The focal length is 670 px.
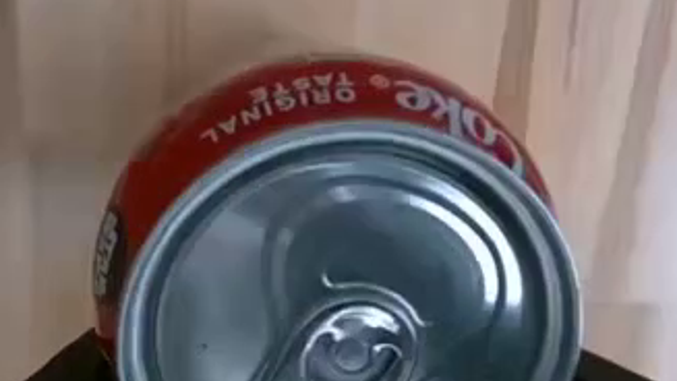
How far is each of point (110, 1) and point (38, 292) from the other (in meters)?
0.086

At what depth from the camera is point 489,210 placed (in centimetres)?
7.8

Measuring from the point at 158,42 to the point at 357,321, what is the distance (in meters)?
0.124

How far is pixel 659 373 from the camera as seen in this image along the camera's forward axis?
248mm

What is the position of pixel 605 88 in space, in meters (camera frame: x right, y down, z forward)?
(0.079, -0.030, 0.211)

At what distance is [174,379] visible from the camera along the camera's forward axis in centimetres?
7.7

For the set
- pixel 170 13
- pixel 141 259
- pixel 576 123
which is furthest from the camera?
pixel 576 123

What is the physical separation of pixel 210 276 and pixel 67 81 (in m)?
0.122

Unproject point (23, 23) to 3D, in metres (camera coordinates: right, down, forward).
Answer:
(-0.081, -0.043, 0.168)

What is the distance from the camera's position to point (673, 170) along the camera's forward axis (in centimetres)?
22.4

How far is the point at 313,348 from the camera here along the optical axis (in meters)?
0.078

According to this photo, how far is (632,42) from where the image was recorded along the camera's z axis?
0.208 metres

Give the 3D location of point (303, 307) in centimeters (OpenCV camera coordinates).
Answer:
(-0.4, 1.4, 7.7)

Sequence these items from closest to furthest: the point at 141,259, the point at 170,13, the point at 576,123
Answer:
the point at 141,259 < the point at 170,13 < the point at 576,123

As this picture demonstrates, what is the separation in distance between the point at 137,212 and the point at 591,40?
0.167m

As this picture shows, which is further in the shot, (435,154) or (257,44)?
(257,44)

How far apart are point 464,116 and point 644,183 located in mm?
167

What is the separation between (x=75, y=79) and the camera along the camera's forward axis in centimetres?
17.5

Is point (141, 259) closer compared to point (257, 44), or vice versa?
point (141, 259)

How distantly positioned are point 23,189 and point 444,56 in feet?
0.407

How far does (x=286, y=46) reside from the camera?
0.608 feet

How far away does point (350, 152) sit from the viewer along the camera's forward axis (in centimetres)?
7.3
